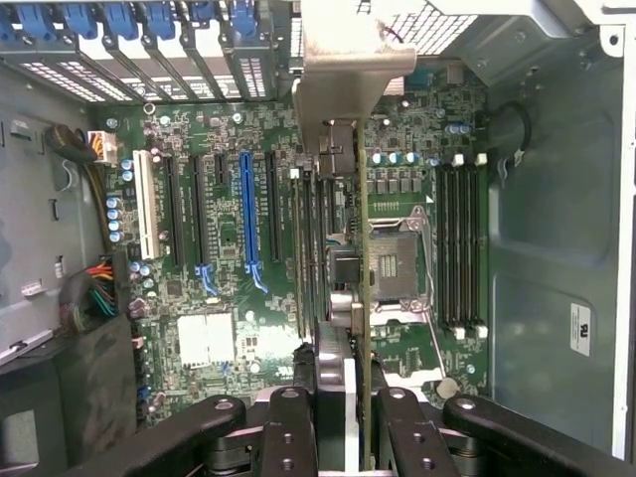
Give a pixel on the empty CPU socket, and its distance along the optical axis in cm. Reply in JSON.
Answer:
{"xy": [397, 262], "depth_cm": 33.8}

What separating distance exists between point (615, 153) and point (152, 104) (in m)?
0.314

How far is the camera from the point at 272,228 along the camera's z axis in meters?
0.327

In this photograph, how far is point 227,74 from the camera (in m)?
0.255

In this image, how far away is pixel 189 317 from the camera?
328 millimetres

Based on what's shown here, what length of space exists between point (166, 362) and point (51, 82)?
0.739 feet

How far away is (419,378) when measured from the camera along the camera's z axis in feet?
0.985

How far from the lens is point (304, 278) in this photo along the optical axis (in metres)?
0.333

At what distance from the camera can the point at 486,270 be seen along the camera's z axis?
346 mm

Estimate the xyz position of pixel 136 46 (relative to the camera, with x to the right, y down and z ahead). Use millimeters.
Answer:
(-98, -107, 210)

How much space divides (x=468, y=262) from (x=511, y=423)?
269 millimetres

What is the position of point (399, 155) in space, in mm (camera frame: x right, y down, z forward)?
(70, -74, 331)

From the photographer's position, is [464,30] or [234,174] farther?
[234,174]

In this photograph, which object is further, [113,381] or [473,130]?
[473,130]

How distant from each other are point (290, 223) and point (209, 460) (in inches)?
9.72

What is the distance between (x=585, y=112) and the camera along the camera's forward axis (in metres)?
0.218

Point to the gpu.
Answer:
[338, 179]

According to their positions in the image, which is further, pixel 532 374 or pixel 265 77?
pixel 532 374

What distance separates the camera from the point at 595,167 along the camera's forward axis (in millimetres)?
213
